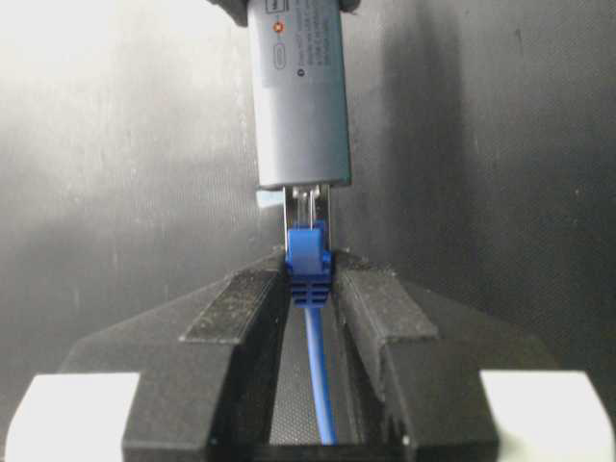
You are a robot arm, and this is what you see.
Operator: For my depth test, please say which of pixel (x=350, y=27) and pixel (x=335, y=143) is the farther object.
Robot: pixel (x=350, y=27)
Operator: How far does the camera sit from the hub at (x=301, y=107)? Report lengths in cm. A rough figure will do.
Robot: around 16cm
Operator: I'd like the distance from the camera to pixel (x=455, y=42). Report lengths in cm. A rough figure will do.
Robot: around 23cm
Operator: Q: distance between pixel (x=455, y=42) and the hub at (x=301, y=107)? Report lengths in cm. A rough figure will do.
Robot: around 10cm
Operator: is pixel (x=295, y=128) behind pixel (x=285, y=411) depth-wise
Robot: no
Operator: what is distance between pixel (x=141, y=243) and pixel (x=269, y=93)
Report lengths in cm. A rough figure will do.
Robot: around 10cm
Operator: How far is pixel (x=141, y=243) from where the picture was taken? Report lengths in cm. A rough figure will do.
Robot: around 23cm
